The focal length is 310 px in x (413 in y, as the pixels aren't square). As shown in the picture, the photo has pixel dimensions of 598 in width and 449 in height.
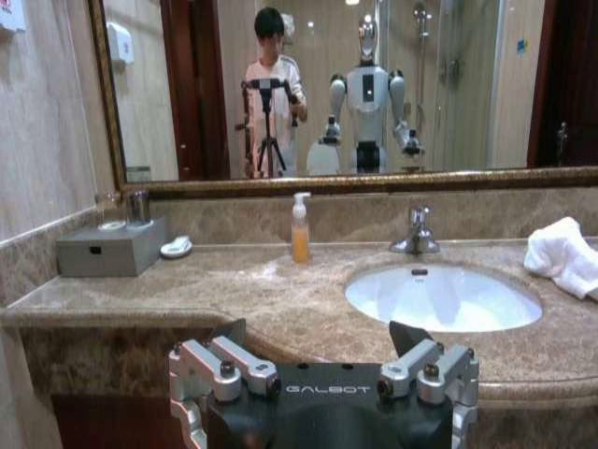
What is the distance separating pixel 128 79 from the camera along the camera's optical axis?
49.51 inches

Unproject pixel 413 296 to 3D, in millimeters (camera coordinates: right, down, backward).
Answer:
(280, 129, -766)

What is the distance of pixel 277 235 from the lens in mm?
1041

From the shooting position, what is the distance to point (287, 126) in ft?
6.694

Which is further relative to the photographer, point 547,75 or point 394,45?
point 394,45

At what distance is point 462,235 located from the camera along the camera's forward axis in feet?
3.213

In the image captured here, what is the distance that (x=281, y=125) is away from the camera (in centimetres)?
203.5

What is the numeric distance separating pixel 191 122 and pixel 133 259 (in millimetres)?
1609

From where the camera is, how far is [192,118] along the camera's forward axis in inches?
90.25

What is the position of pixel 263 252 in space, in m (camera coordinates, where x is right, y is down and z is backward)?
(-0.131, 0.059, -1.001)

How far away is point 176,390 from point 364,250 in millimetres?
853

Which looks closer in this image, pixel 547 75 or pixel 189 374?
pixel 189 374

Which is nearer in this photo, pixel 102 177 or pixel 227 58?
pixel 102 177

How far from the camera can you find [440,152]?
3.152 meters

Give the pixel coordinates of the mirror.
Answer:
(467,83)

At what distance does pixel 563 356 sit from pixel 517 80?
2428mm

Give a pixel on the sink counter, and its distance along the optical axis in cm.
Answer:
[253, 300], 74.1 cm

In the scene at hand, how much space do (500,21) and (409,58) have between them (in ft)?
2.601

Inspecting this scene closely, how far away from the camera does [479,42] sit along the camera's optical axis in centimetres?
271.6

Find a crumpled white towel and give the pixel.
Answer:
(565, 257)
